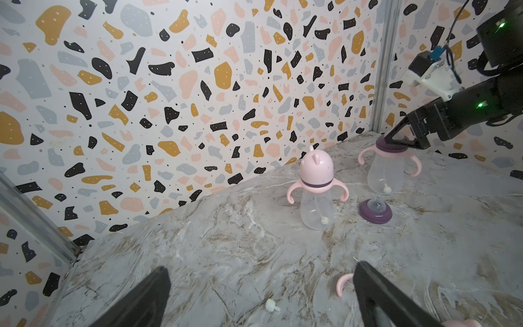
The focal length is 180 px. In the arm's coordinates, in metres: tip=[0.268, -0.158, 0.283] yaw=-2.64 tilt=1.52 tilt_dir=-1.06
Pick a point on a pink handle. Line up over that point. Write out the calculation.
Pink handle: at (336, 182)
Going straight down, the gripper lands: below the picture
Gap right in the picture: about 0.150 m
Gap up in the picture: about 0.275 m
Picture right, in the arm's axes = (cos(yaw), sin(yaw)) = (cos(-2.64), sin(-2.64)) = (-0.877, -0.481)
Picture up, in the arm's axes = (-sin(yaw), cos(yaw)) = (0.481, -0.877)
Move = gap right * picture right + gap up * picture up = 0.150 * (-0.877, -0.481) + 0.275 * (0.481, -0.877) = (0.001, -0.313) m
Goal = tip + move = (0.268, -0.158) + (0.001, -0.313) = (0.269, -0.471) m
Length of the move = sqrt(0.001^2 + (-0.313)^2) = 0.313 m
Already lined up (within 0.02 m)? 0.313 >= 0.02, so no
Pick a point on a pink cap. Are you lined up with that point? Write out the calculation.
Pink cap: at (316, 167)
Going straight down, the gripper lands: below the picture
Gap right in the picture: about 0.100 m
Gap up in the picture: about 0.253 m
Picture right, in the arm's axes = (cos(yaw), sin(yaw)) = (cos(-2.64), sin(-2.64)) = (-0.877, -0.481)
Picture up, in the arm's axes = (-sin(yaw), cos(yaw)) = (0.481, -0.877)
Move = gap right * picture right + gap up * picture up = 0.100 * (-0.877, -0.481) + 0.253 * (0.481, -0.877) = (0.034, -0.270) m
Goal = tip + move = (0.268, -0.158) + (0.034, -0.270) = (0.302, -0.428) m
Length of the move = sqrt(0.034^2 + (-0.270)^2) = 0.272 m
Lined up (within 0.02 m)? 0.272 >= 0.02, so no
